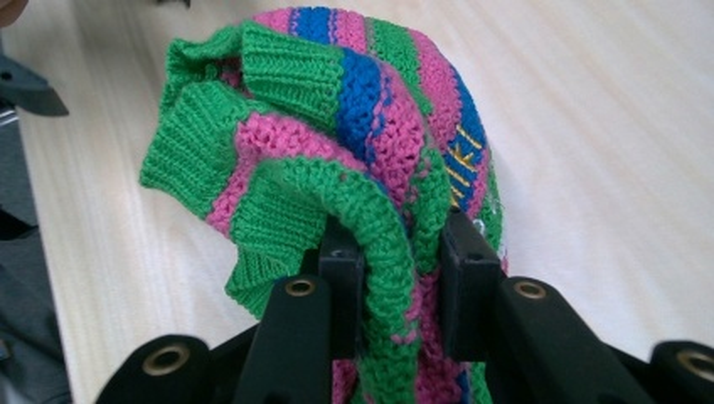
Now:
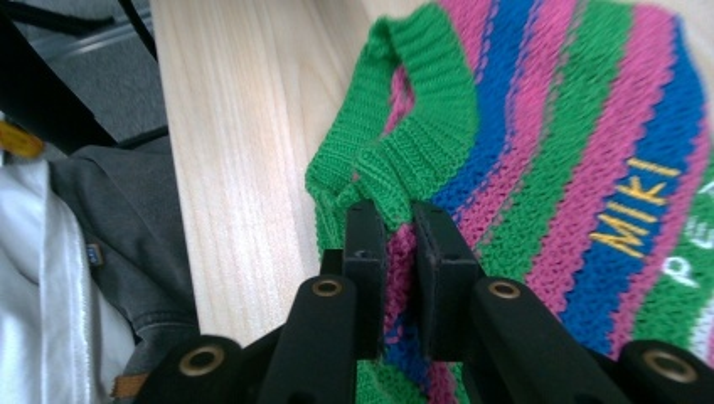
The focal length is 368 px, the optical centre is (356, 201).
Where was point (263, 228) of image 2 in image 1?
[125, 310]
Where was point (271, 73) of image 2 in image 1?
[128, 177]
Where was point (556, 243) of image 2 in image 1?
hidden
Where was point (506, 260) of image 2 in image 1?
hidden
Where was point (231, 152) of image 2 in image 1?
[97, 250]
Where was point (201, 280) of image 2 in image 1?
[75, 363]
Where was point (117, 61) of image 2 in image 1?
hidden
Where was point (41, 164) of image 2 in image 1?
out of view
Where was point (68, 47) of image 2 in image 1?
out of view
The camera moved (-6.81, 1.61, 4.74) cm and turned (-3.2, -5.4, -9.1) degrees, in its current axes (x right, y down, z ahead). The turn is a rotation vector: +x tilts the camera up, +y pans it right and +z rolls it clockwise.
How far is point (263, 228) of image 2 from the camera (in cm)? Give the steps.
Match in image 1: (125, 310)
Lens distortion: small
Corrected for the turn = (125, 310) rotated by (3.2, 5.4, 9.1) degrees = (161, 250)
Disparity in x = 161 − 263 = -102 px
Pixels from centre = 161 − 356 = -195 px
Depth = (focal length × move right − pixels from centre × move ahead) ÷ disparity = (368 × (-6.81) − (-195) × 4.74) ÷ (-102) = (-2506.08 − (-924.3)) ÷ (-102) = -1581.78 ÷ (-102) = 15.5 cm
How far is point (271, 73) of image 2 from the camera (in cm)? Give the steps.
Match in image 1: (128, 177)
Lens distortion: small
Corrected for the turn = (128, 177) rotated by (3.2, 5.4, 9.1) degrees = (180, 126)
Disparity in x = 180 − 271 = -91 px
Pixels from centre = 180 − 356 = -176 px
Depth = (focal length × move right − pixels from centre × move ahead) ÷ disparity = (368 × (-6.81) − (-176) × 4.74) ÷ (-91) = (-2506.08 − (-834.24)) ÷ (-91) = -1671.84 ÷ (-91) = 18.4 cm
